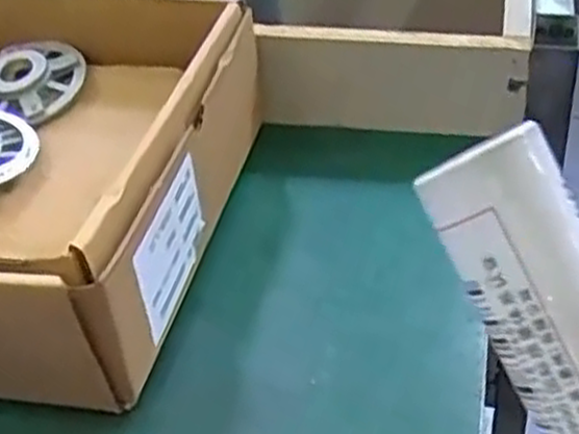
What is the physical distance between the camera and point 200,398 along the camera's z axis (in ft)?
1.34

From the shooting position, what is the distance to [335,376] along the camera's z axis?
40.4 cm

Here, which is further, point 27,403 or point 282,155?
point 282,155

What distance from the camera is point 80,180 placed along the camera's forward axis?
18.86 inches

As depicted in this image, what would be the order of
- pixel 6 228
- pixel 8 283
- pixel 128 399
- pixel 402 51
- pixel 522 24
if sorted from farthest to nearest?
pixel 522 24, pixel 402 51, pixel 6 228, pixel 128 399, pixel 8 283

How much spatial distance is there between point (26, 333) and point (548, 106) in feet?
1.12

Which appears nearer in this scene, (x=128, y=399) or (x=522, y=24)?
(x=128, y=399)

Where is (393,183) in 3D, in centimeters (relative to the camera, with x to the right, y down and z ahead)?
(6.5, -2.1, 51.6)

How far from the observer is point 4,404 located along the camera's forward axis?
406mm

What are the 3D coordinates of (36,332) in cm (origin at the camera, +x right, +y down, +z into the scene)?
(-10.4, 4.8, 35.8)

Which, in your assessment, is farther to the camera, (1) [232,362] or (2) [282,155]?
(2) [282,155]

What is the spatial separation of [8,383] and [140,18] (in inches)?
10.08

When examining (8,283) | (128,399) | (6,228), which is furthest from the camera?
(6,228)

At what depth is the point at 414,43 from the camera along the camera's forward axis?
1.702 ft

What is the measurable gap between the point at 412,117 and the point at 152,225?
0.747ft

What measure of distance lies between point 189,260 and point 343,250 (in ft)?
0.30

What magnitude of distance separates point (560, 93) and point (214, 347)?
0.884 feet

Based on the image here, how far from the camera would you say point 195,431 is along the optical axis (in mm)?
394

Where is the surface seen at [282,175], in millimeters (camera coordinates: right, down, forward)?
(-4, -27, 532)

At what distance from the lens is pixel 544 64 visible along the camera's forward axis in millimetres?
505

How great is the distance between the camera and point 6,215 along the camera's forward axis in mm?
472

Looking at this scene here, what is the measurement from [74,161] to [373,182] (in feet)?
0.59

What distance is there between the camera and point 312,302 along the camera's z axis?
0.45 metres
